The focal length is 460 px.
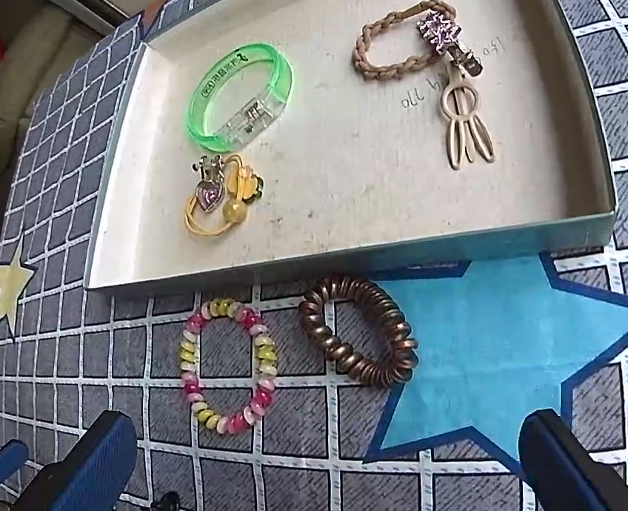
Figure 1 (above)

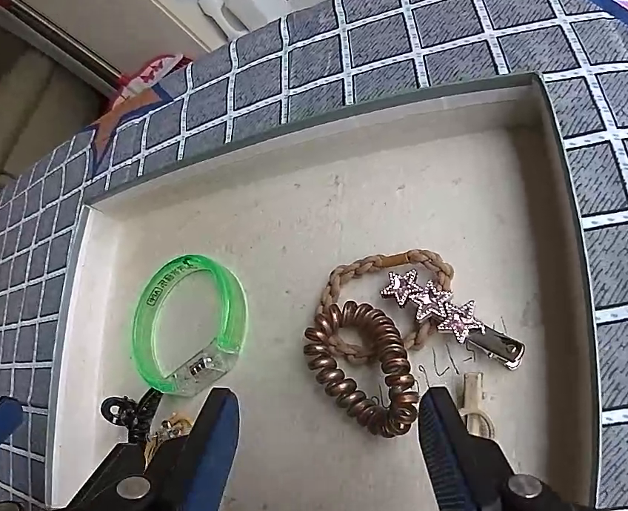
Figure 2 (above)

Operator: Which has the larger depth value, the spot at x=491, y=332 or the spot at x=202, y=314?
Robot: The spot at x=202, y=314, it's more distant.
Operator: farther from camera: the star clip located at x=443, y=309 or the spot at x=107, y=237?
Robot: The spot at x=107, y=237, it's more distant.
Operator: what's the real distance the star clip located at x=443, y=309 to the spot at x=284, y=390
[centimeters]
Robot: I'd say 8.4 cm.
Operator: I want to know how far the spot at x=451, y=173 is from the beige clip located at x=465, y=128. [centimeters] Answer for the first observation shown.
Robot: Around 2.3 cm, point to point.
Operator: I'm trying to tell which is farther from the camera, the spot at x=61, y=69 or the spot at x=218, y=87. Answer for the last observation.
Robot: The spot at x=61, y=69, it's more distant.
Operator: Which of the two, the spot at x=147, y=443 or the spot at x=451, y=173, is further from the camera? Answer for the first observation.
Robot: It's the spot at x=147, y=443.
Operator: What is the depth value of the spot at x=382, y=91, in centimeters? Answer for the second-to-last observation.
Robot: Around 22.8 cm.
